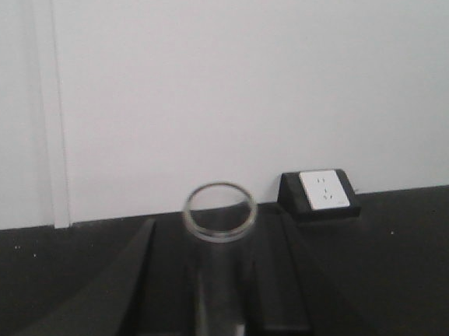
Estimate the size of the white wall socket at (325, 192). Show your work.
True span ≈ 8.4 cm
Opposite edges: (317, 171), (331, 208)
Apparent span = sqrt((331 - 317)^2 + (208 - 171)^2) = 40 px
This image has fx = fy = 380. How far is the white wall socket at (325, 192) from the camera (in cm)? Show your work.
Distance = focal length * true span / apparent span = 380 * 8.4 / 40 = 79.8 cm
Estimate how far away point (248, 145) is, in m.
0.754
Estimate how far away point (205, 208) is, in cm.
10.3
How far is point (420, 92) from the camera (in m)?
0.836
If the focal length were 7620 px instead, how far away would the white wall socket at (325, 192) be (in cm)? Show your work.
Distance = focal length * true span / apparent span = 7620 * 8.4 / 40 = 1600.2 cm
